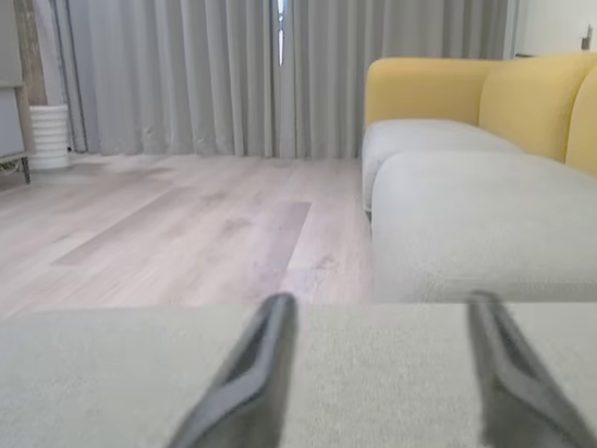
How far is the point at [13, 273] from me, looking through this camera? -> Around 1.67 metres.
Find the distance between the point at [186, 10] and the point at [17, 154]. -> Around 1.48 metres.
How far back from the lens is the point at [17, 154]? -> Around 2.84 metres.
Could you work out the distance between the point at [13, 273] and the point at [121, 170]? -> Around 1.67 metres.
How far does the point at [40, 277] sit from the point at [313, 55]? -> Around 2.54 metres.
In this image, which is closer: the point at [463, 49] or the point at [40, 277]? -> The point at [40, 277].
